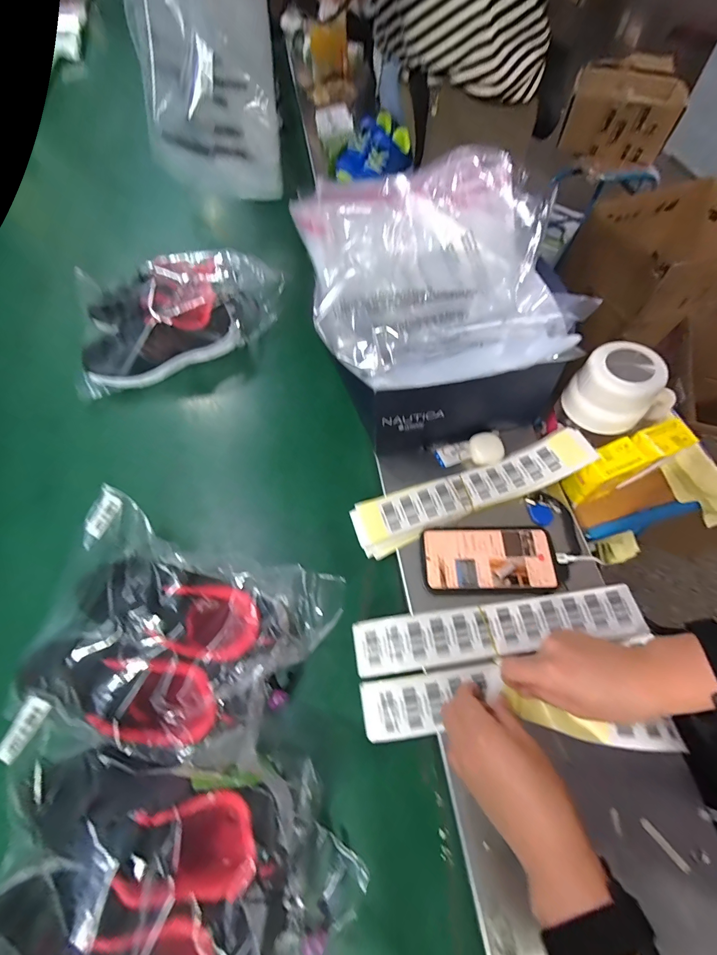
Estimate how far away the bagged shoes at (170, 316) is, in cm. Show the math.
Opposite edges: (81, 357), (282, 274)
Physical span across the view ≈ 38.1 cm
Span in the image = sqrt((282 - 81)^2 + (357 - 274)^2) = 217 px
Focal length ≈ 370 px
Depth = focal length * physical span / span in the image = 370 * 38.1 / 217 = 65.0 cm
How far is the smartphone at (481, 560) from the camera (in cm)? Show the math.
Opposite edges: (422, 560), (555, 560)
Physical span across the view ≈ 16.6 cm
Span in the image = 555 - 422 = 133 px
Depth = focal length * physical span / span in the image = 370 * 16.6 / 133 = 46.2 cm
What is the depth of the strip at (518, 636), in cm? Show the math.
Opposite edges: (356, 652), (640, 609)
Physical span across the view ≈ 32.2 cm
Span in the image = sqrt((640 - 356)^2 + (652 - 609)^2) = 287 px
Depth = focal length * physical span / span in the image = 370 * 32.2 / 287 = 41.5 cm
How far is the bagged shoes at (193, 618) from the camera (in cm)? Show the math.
Opposite edges: (85, 518), (333, 628)
Physical span across the view ≈ 30.7 cm
Span in the image = sqrt((333 - 85)^2 + (628 - 518)^2) = 271 px
Depth = focal length * physical span / span in the image = 370 * 30.7 / 271 = 41.9 cm
